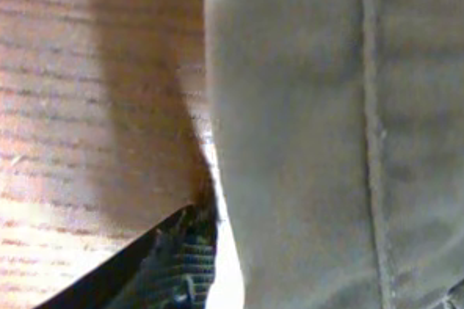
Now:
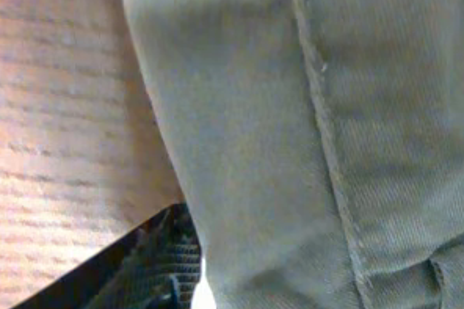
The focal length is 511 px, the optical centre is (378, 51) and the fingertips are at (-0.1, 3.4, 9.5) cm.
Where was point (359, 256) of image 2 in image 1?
[391, 305]
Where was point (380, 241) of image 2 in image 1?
[409, 289]
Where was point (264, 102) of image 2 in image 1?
[322, 162]
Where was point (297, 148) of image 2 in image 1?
[347, 207]
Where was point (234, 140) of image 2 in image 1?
[288, 194]
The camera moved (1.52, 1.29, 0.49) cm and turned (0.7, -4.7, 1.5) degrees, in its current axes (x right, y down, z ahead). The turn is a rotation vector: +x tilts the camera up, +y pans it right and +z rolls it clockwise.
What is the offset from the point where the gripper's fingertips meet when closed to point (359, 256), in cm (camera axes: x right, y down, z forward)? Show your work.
Match in image 1: (391, 305)
Lens distortion: small
Corrected for the turn = (391, 305) rotated by (-0.7, 4.7, -1.5) degrees = (440, 313)
Disparity in x = 440 - 359 = 81 px
Pixels from centre = 440 - 378 = 62 px
Depth = (focal length * move right - pixels from centre * move ahead) / disparity = (511 * 1.52 - 62 * 0.49) / 81 = (776.72 - 30.38) / 81 = 746.34 / 81 = 9.2 cm
Right of the camera = (x - centre x) * depth / focal length = (359 - 378) * 9.2 / 511 = -0.3 cm
Down from the camera = (y - centre y) * depth / focal length = (256 - 51) * 9.2 / 511 = 3.7 cm
Offset = (right, down, depth) - fingertips = (-0.3, 3.7, 9.2) - (-0.1, 3.4, 9.5) = (-0.2, 0.3, -0.3) cm
Between the fingers? yes
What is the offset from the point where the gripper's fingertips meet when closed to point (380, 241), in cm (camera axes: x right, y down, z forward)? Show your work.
Match in image 1: (409, 289)
Lens distortion: small
Corrected for the turn = (409, 289) rotated by (-0.7, 4.7, -1.5) degrees = (458, 297)
Disparity in x = 458 - 380 = 78 px
Pixels from centre = 458 - 378 = 80 px
Depth = (focal length * move right - pixels from centre * move ahead) / disparity = (511 * 1.52 - 80 * 0.49) / 78 = (776.72 - 39.2) / 78 = 737.52 / 78 = 9.5 cm
Right of the camera = (x - centre x) * depth / focal length = (380 - 378) * 9.5 / 511 = 0.0 cm
Down from the camera = (y - centre y) * depth / focal length = (241 - 51) * 9.5 / 511 = 3.5 cm
Offset = (right, down, depth) - fingertips = (0.0, 3.5, 9.5) - (-0.1, 3.4, 9.5) = (0.1, 0.1, 0.0) cm
Between the fingers? yes
